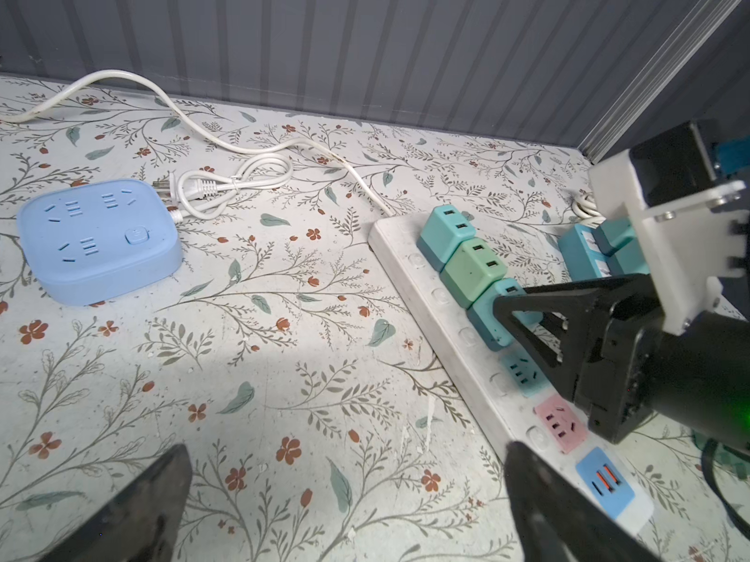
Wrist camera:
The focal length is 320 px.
Input: Can you tell me the distance from the gripper's fingers to the blue square strip? Roughly is fine. Answer in a sentence.
Output: The blue square strip lies roughly 26cm from the fingertips.
Input: Can you tell me the distance from the gripper's fingers to the teal socket at pixel (522, 373)? Roughly is fine. Answer in a sentence.
Output: The teal socket at pixel (522, 373) lies roughly 23cm from the fingertips.
Input: Can you tell me the distance from the gripper's fingers to the pink socket at pixel (558, 423)? Roughly is fine. Answer in a sentence.
Output: The pink socket at pixel (558, 423) lies roughly 23cm from the fingertips.
